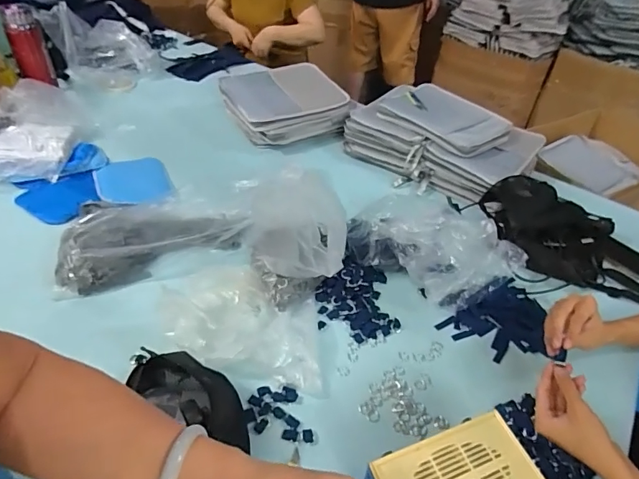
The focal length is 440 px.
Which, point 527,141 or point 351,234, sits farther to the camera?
point 527,141

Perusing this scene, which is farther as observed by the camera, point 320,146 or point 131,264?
point 320,146

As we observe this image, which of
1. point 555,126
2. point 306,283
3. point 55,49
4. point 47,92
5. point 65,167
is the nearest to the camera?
point 306,283

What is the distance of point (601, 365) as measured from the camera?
72.1 centimetres

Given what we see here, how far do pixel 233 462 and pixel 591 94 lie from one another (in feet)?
7.80

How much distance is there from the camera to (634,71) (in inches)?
74.74

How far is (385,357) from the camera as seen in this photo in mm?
728

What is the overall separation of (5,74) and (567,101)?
89.16 inches

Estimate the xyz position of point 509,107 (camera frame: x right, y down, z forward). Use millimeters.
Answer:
(1003, -695, 2244)

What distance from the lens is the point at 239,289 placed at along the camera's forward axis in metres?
0.78

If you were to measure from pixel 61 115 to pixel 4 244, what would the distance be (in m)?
0.39

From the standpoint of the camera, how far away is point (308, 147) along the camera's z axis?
3.881ft

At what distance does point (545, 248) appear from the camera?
2.825 ft

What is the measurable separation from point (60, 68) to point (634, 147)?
1.89 meters

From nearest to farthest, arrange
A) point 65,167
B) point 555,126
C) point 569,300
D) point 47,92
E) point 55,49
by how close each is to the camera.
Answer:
point 569,300 < point 65,167 < point 47,92 < point 55,49 < point 555,126

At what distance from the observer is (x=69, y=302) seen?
2.529ft

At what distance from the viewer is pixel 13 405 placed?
32.8 centimetres

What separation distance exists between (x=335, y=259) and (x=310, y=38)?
1.29 metres

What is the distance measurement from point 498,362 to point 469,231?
23.8 centimetres

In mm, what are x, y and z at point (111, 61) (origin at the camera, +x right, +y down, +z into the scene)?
(-610, -525, 1360)

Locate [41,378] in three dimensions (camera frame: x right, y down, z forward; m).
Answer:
(-0.206, 0.104, 0.348)

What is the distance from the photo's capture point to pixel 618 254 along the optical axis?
886mm

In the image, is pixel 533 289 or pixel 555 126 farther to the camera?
pixel 555 126
